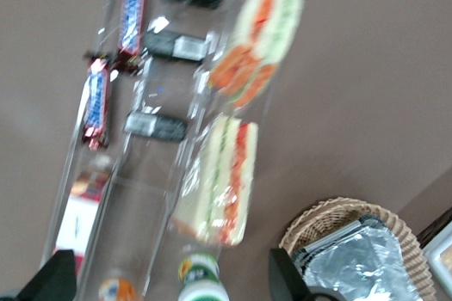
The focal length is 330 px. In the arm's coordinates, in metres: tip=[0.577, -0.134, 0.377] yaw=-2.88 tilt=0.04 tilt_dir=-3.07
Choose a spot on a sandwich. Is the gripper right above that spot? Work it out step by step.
Sandwich: pixel (212, 206)
Where the gripper would land: (182, 139)
Gap right in the image ≈ 0.029 m
Gap up in the image ≈ -0.034 m
Image right, in the arm's axes = (cos(yaw), sin(yaw)) = (cos(-2.88), sin(-2.88)) = (-0.966, -0.259)
Image up, in the arm's axes = (-sin(yaw), cos(yaw)) = (0.259, -0.966)
Move = gap right × image right + gap up × image up = 0.029 × (-0.966, -0.259) + (-0.034) × (0.259, -0.966) = (-0.037, 0.025) m
New position = tip + move = (0.577, -0.134) + (-0.037, 0.025) = (0.540, -0.109) m
Length of the move = √((-0.037)² + 0.025²) = 0.045 m
Lined up (within 0.02 m)? 0.045 ≥ 0.02, so no
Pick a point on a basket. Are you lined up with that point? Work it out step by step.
Basket: pixel (326, 217)
Where the gripper would land: (182, 139)
Gap right in the image ≈ 0.224 m
Gap up in the image ≈ -0.125 m
Image right, in the arm's axes = (cos(yaw), sin(yaw)) = (cos(-2.88), sin(-2.88)) = (-0.966, -0.259)
Image up, in the arm's axes = (-sin(yaw), cos(yaw)) = (0.259, -0.966)
Move = gap right × image right + gap up × image up = 0.224 × (-0.966, -0.259) + (-0.125) × (0.259, -0.966) = (-0.249, 0.063) m
New position = tip + move = (0.577, -0.134) + (-0.249, 0.063) = (0.328, -0.071) m
Length of the move = √((-0.249)² + 0.063²) = 0.257 m
Lined up (within 0.02 m)? 0.257 ≥ 0.02, so no
